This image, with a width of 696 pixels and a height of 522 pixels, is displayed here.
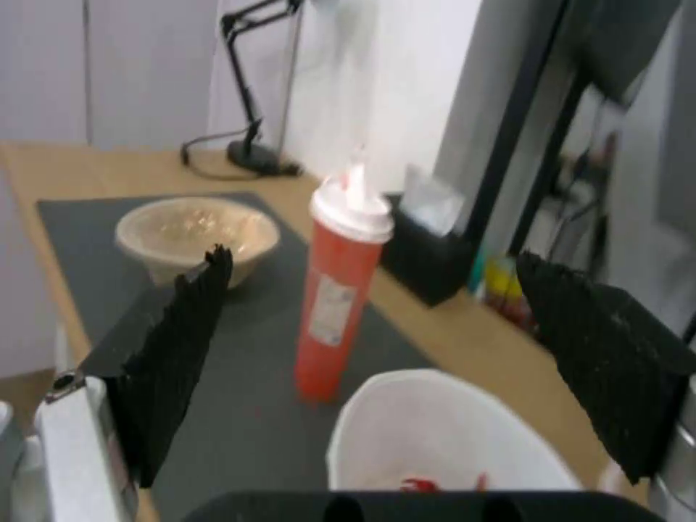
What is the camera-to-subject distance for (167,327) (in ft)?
0.273

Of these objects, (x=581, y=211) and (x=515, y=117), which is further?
(x=581, y=211)

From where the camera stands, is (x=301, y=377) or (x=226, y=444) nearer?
(x=226, y=444)

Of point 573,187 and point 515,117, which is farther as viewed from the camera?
point 573,187

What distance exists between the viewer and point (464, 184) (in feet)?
3.087

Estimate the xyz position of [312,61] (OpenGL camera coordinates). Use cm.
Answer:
(-10.8, 44.3, -104.4)

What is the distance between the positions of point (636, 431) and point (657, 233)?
2729 millimetres

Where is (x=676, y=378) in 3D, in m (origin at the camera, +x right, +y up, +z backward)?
(0.066, -0.018, -0.070)

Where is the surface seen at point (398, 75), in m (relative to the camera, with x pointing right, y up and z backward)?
(0.120, 0.340, -0.857)

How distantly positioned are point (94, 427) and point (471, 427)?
14.42 inches

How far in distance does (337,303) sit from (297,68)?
2.870ft

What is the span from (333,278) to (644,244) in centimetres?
258.5

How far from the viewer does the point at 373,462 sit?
358 mm

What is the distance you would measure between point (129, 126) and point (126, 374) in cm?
136.0

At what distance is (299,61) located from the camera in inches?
42.62

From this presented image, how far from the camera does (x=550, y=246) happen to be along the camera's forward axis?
166.7 cm

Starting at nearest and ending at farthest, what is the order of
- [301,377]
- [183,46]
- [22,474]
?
[22,474], [301,377], [183,46]

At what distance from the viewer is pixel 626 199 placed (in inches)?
86.82

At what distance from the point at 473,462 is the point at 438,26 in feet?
2.266

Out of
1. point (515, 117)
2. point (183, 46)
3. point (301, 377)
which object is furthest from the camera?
point (183, 46)

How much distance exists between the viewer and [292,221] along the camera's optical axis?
30.86 inches

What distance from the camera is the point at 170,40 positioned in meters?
1.183

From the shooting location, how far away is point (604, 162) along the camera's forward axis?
2137mm
